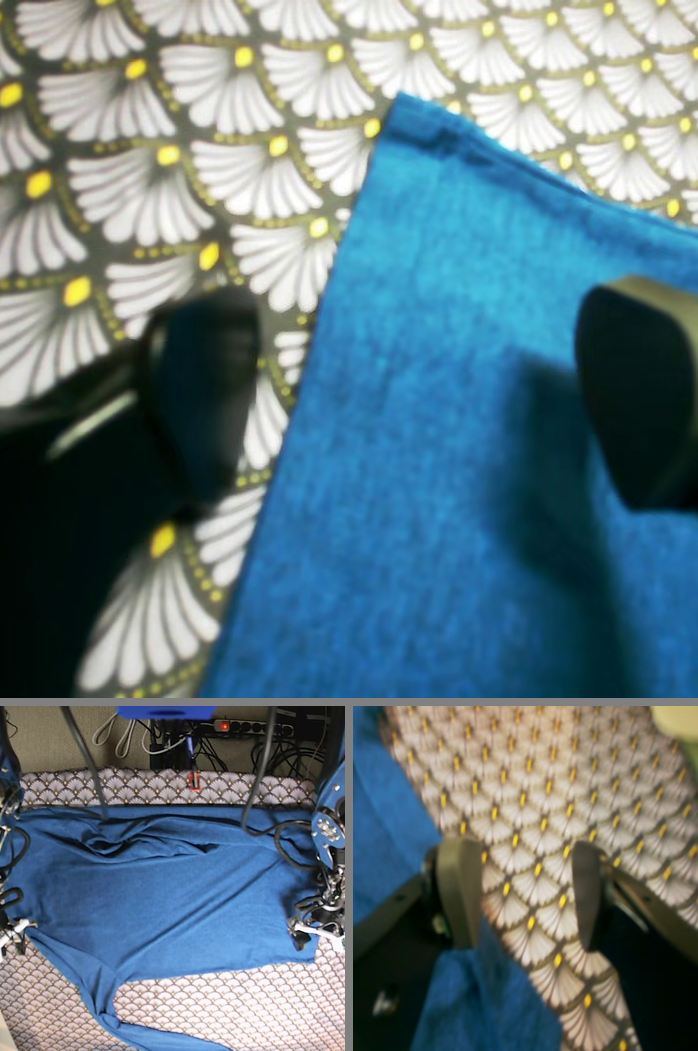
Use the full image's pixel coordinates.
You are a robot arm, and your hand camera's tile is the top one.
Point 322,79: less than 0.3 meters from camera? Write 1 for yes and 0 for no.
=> 1
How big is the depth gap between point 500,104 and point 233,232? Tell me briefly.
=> 0.027 meters farther.
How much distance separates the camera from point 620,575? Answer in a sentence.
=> Its depth is about 0.113 meters.
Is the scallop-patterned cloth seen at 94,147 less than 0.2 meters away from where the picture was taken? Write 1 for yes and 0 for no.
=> 1
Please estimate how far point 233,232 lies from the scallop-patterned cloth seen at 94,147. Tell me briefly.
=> About 0.039 meters.
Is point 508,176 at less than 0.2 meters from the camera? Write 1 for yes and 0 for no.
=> 1
